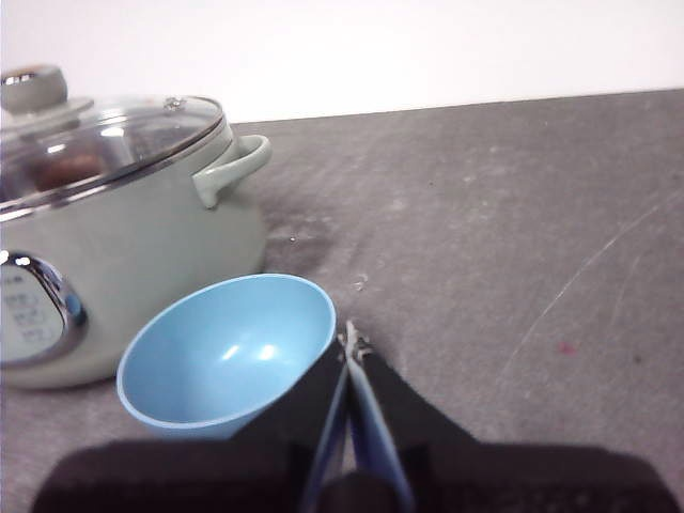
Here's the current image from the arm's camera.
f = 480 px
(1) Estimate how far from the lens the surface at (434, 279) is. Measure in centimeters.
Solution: Approximately 37.2cm
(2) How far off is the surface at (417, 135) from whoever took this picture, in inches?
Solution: Approximately 26.0in
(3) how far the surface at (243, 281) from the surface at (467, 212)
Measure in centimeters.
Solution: Approximately 23.5cm
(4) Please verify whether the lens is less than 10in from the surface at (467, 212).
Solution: No
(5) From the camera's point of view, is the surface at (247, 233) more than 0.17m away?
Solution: Yes
